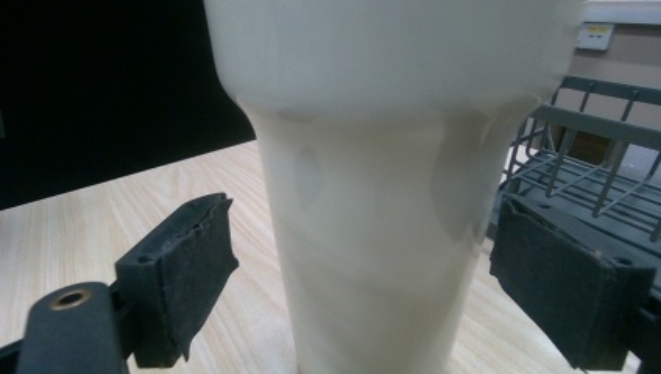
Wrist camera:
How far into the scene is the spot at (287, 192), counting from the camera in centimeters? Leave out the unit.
9.6

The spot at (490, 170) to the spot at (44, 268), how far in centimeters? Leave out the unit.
30.3

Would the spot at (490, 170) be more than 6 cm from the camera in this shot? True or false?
True

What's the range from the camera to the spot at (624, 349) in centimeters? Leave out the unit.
6.6

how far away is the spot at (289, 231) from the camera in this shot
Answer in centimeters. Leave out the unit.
10.6

